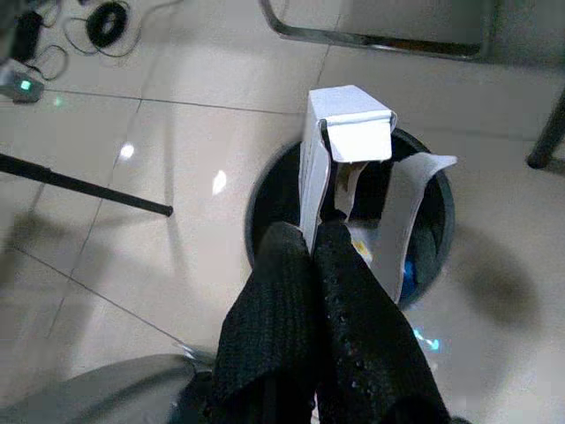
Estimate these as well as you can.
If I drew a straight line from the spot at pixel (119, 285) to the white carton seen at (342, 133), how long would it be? roughly 93.9 cm
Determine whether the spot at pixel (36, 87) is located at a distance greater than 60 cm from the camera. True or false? true
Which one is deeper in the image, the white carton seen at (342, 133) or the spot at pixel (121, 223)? the spot at pixel (121, 223)
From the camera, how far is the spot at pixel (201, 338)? roughly 74.7 cm
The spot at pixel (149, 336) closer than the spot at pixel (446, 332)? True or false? false
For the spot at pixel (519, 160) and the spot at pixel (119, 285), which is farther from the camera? the spot at pixel (119, 285)
